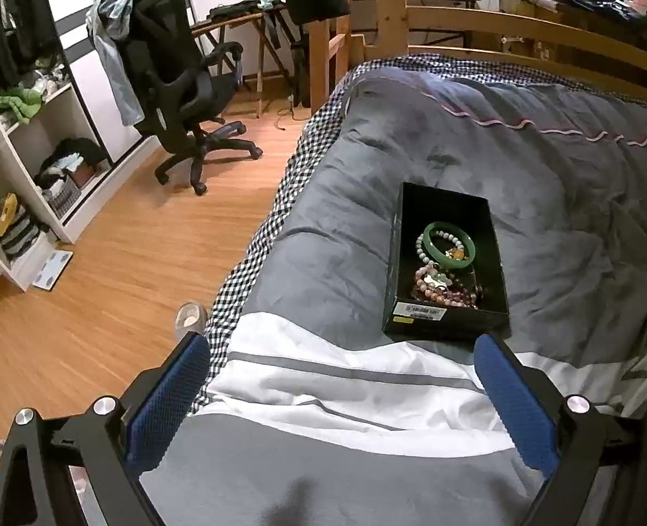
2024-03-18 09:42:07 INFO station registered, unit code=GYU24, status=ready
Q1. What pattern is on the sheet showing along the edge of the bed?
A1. It has a small black and white check pattern.

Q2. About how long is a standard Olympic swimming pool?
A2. A standard Olympic swimming pool is 50 metres long.

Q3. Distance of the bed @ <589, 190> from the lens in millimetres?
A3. 421mm

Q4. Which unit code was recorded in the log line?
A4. GYU24

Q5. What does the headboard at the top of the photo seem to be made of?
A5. Light brown wood

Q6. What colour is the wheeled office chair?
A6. The office chair is black.

